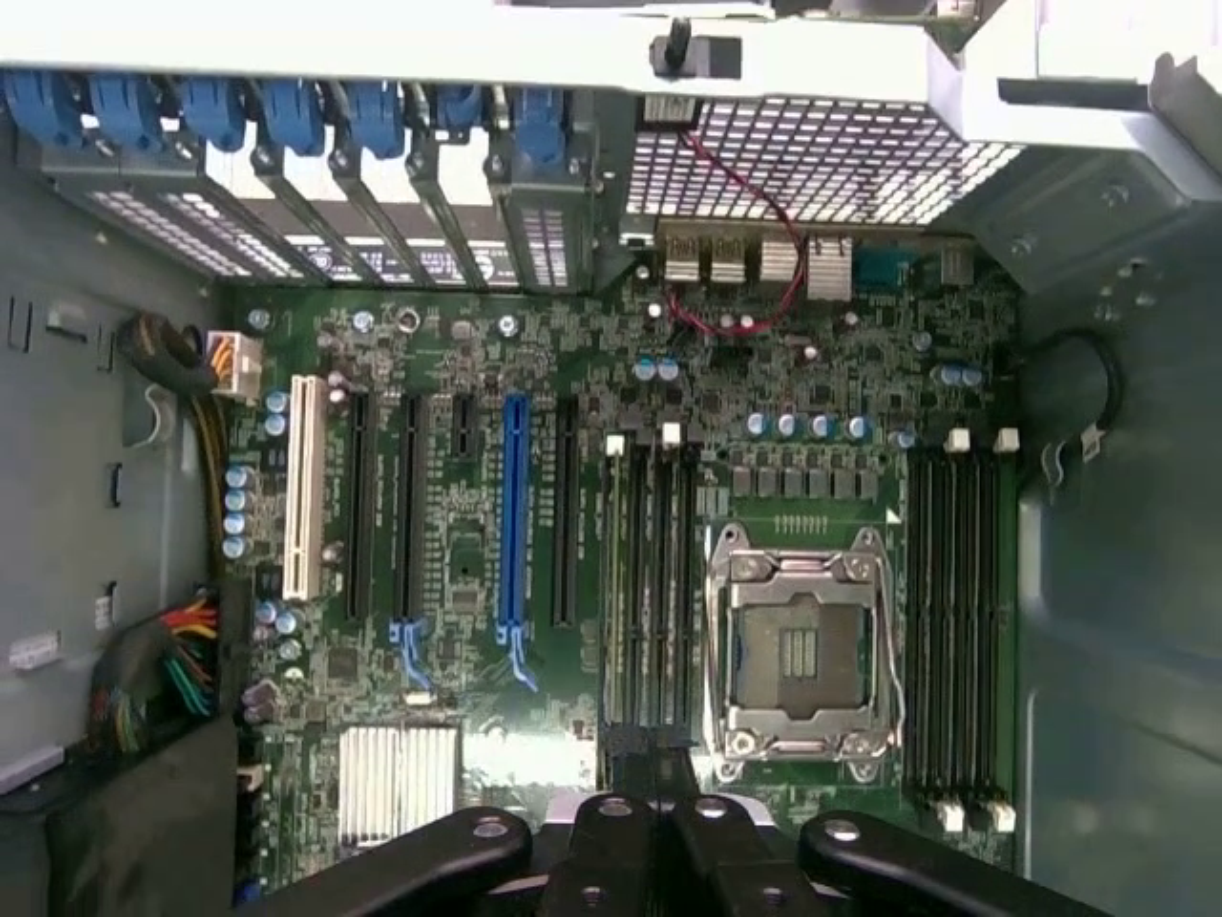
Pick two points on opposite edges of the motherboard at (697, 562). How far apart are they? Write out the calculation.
True size ≈ 30.8 cm
Edges: (251, 577), (1013, 553)
Size in the image = √((1013 − 251)² + (577 − 553)²) = 762 px
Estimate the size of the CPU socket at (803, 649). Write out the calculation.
True size ≈ 8.3 cm
Edges: (803, 551), (803, 759)
Size in the image = 759 − 551 = 208 px
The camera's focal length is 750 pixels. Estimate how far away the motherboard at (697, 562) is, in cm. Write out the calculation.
Depth = focal length × true size ÷ size in the image = 750 × 30.8 ÷ 762 = 30.3 cm
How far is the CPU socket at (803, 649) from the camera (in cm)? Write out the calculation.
Depth = focal length × true size ÷ size in the image = 750 × 8.3 ÷ 208 = 29.9 cm
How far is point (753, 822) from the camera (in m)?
0.10
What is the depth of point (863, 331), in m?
0.31
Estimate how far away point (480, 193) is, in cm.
20.9
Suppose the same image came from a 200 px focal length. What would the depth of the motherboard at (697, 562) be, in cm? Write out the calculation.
Depth = focal length × true size ÷ size in the image = 200 × 30.8 ÷ 762 = 8.1 cm
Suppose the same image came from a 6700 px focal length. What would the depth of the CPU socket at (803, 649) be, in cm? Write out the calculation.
Depth = focal length × true size ÷ size in the image = 6700 × 8.3 ÷ 208 = 267.4 cm
